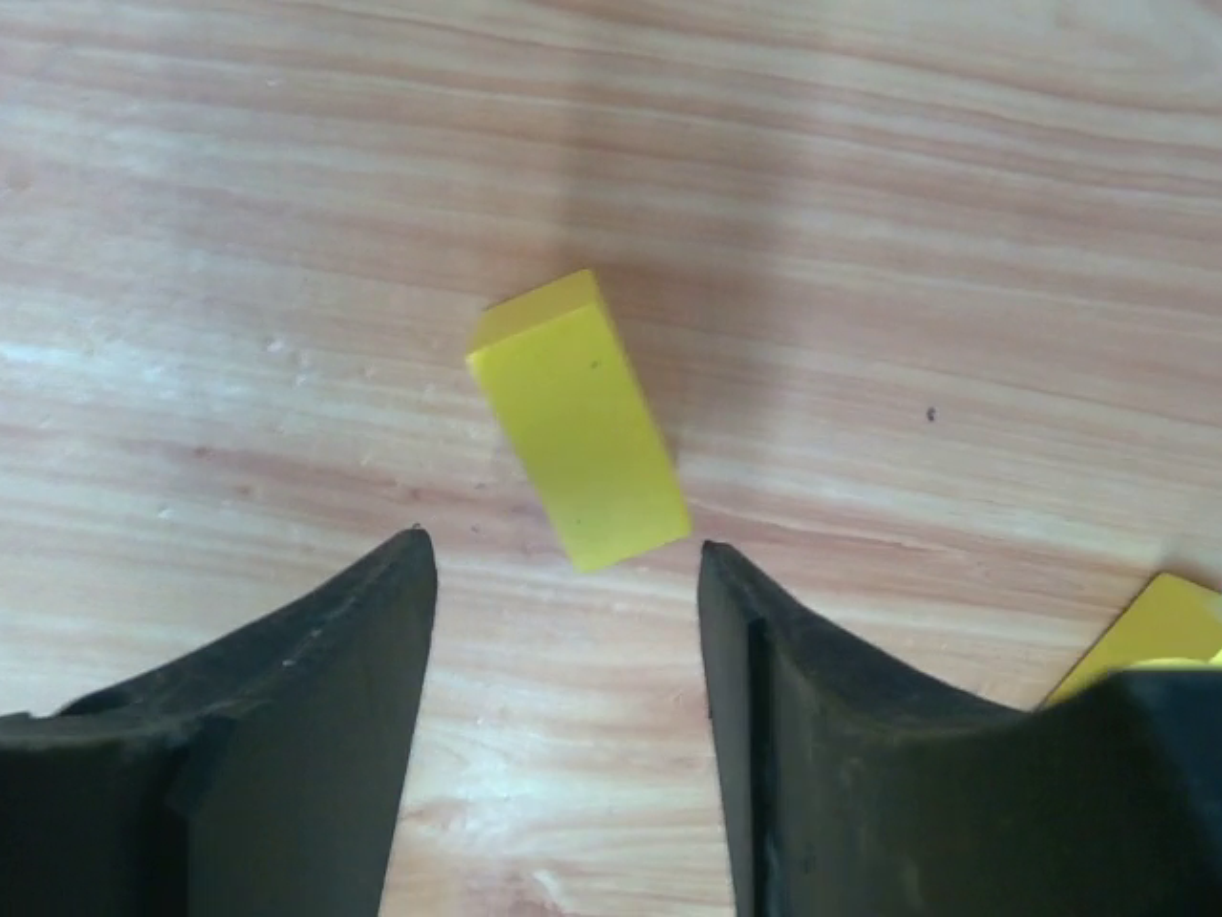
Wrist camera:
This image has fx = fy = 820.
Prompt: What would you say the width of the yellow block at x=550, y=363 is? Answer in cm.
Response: around 2.4 cm

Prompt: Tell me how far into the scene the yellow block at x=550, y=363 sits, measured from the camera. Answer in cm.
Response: around 13.9 cm

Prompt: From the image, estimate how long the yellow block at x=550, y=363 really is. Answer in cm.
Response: around 5.3 cm

